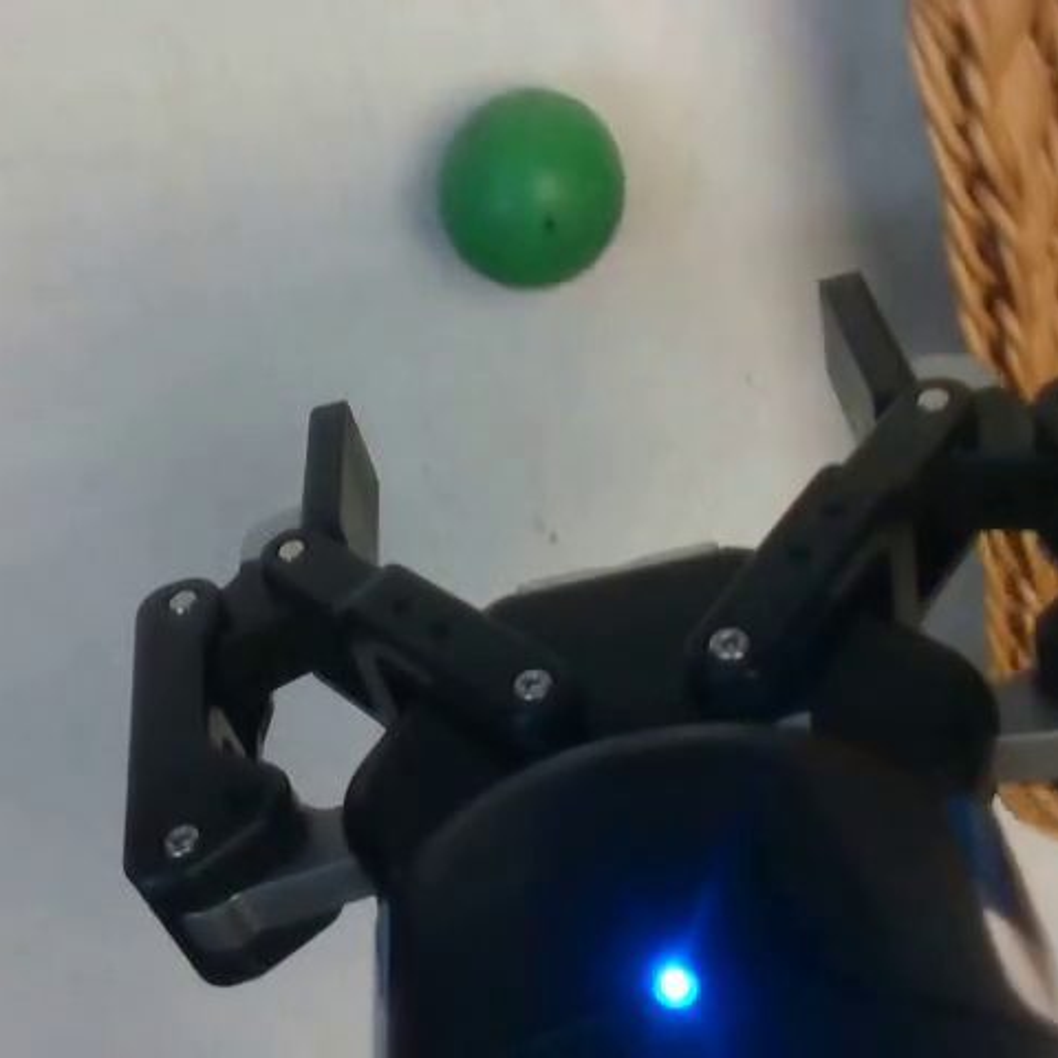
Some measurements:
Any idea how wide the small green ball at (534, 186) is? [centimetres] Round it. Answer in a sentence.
The small green ball at (534, 186) is roughly 4 cm across.

